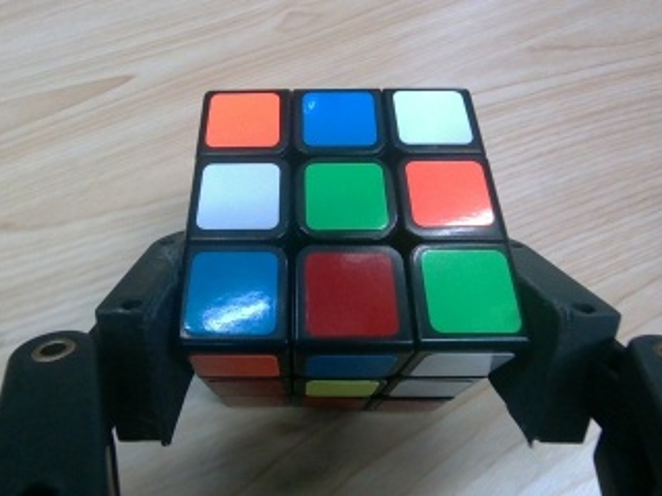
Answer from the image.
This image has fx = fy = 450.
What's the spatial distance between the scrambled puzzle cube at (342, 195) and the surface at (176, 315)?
Approximately 3.6 centimetres.
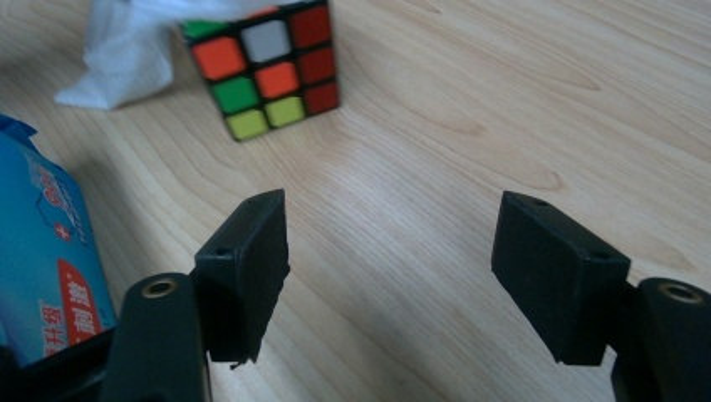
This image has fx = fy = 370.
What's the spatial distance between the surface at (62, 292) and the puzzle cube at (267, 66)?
Approximately 10.9 centimetres.
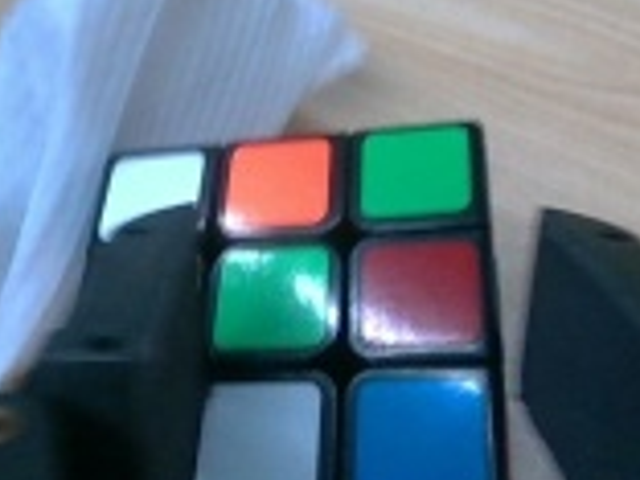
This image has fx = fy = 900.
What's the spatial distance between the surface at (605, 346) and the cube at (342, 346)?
Approximately 2.5 centimetres.
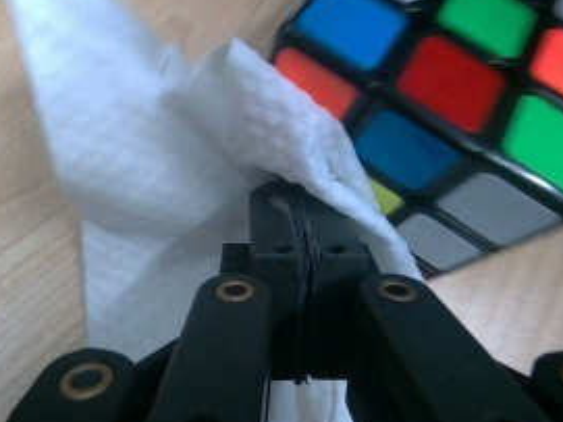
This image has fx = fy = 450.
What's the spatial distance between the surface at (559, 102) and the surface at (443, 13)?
Approximately 2.6 centimetres.
